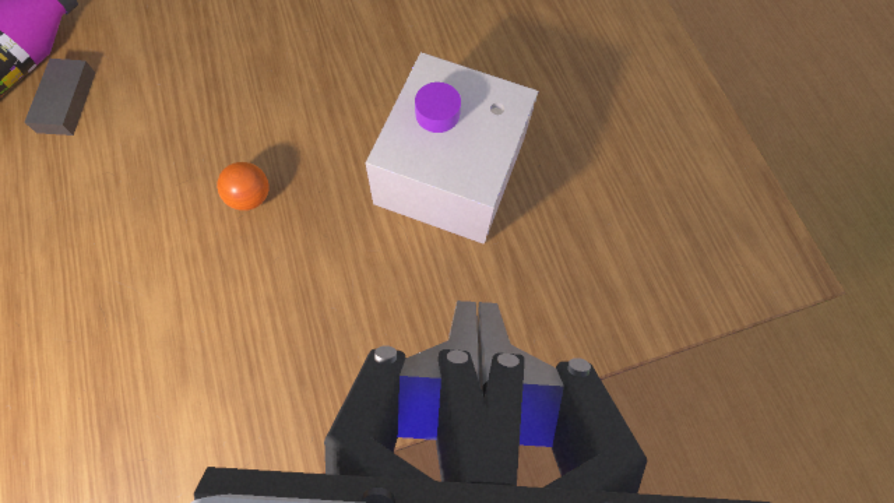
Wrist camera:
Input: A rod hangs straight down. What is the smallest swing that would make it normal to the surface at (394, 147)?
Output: 0 degrees
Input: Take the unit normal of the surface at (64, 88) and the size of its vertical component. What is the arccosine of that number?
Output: 0 degrees
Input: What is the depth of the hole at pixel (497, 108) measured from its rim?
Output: 7 millimeters
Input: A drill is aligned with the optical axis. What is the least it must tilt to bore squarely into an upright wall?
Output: 69 degrees
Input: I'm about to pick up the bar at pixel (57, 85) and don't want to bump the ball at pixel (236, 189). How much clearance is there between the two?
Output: 152 millimeters
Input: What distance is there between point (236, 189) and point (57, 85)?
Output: 209 millimeters
